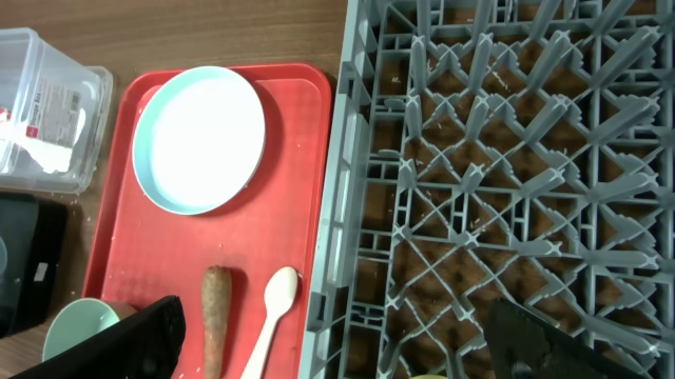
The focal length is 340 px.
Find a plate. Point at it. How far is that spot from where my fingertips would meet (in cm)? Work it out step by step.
Where the fingertips would meet: pixel (333, 314), depth ≈ 9.5 cm
Plate: pixel (200, 130), depth ≈ 42.6 cm
Ahead = object depth - fingertip depth = 42.6 - 9.5 = 33.1 cm
Right of the fingertips ≈ -16.6 cm
Down from the fingertips ≈ -10.8 cm
Distance = √(ahead² + right² + down²) = √(33.1² + (-16.6)² + (-10.8)²) = 38.6 cm
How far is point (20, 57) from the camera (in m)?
0.43
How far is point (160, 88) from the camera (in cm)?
42.9
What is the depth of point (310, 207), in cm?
37.2
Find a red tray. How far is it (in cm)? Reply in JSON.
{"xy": [155, 248], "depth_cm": 41.8}
